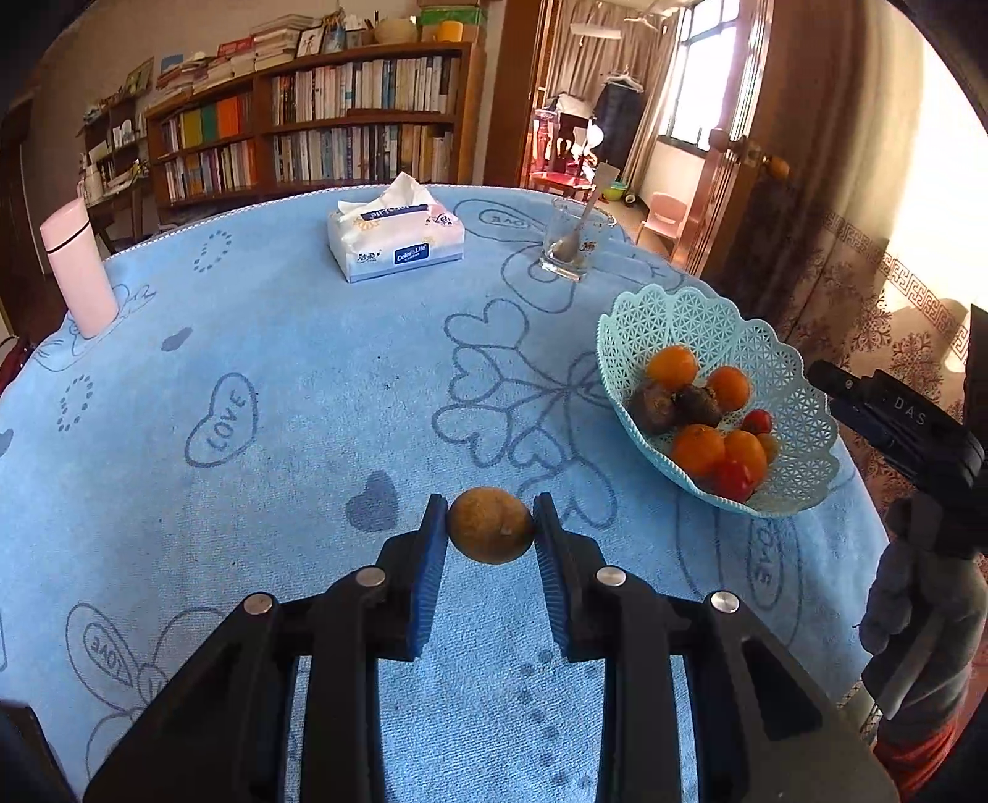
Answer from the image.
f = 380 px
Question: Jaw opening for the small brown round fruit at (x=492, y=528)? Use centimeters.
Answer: It's about 3 cm across.

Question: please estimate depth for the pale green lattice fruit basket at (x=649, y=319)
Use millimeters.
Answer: 297 mm, roughly.

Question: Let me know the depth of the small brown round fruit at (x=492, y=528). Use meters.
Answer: I'd estimate 0.11 m.

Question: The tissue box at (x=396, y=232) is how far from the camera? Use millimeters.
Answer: 326 mm from the camera.

